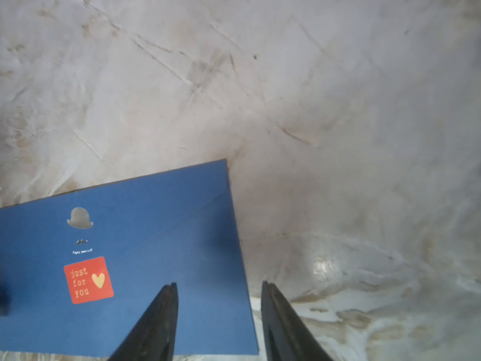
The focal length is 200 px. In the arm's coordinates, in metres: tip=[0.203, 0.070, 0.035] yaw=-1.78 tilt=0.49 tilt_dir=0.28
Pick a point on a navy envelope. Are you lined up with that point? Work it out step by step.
Navy envelope: pixel (162, 232)
Where the gripper would land: (231, 270)
Gap right in the image ≈ -0.044 m
Gap up in the image ≈ 0.018 m
Image right, in the arm's axes = (cos(yaw), sin(yaw)) = (cos(-1.78), sin(-1.78)) = (-0.208, -0.978)
Image up, in the arm's axes = (-sin(yaw), cos(yaw)) = (0.978, -0.208)
Move = gap right × image right + gap up × image up = -0.044 × (-0.208, -0.978) + 0.018 × (0.978, -0.208) = (0.027, 0.039) m
New position = tip + move = (0.203, 0.070) + (0.027, 0.039) = (0.230, 0.109) m
Length of the move = √(0.027² + 0.039²) = 0.047 m
Lined up (within 0.02 m)? 0.047 ≥ 0.02, so no
